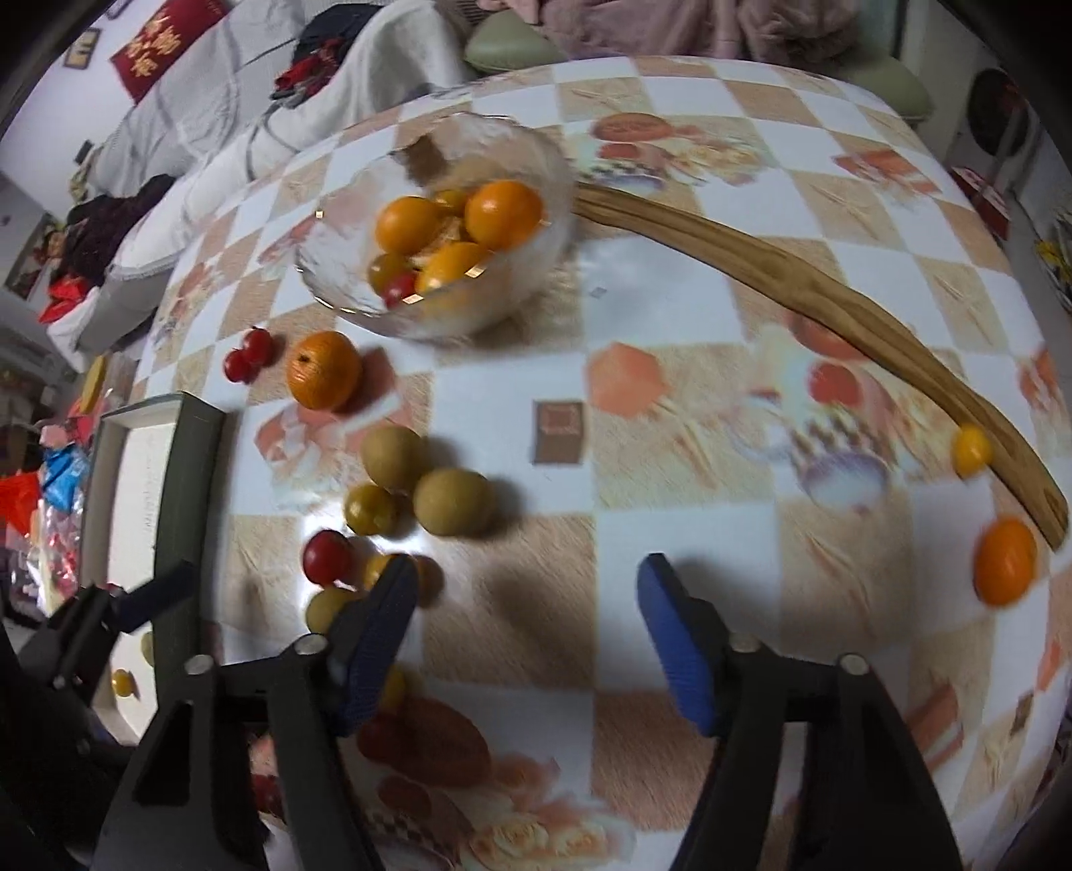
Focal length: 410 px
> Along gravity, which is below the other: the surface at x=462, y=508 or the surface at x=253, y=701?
The surface at x=462, y=508.
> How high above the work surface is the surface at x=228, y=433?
0 centimetres.
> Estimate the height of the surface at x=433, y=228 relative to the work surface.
2 centimetres.
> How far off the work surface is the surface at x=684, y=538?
0 centimetres.
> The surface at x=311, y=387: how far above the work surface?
2 centimetres.
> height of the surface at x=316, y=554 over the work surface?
2 centimetres.
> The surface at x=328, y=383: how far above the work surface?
2 centimetres.
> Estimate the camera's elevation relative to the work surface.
14 centimetres.
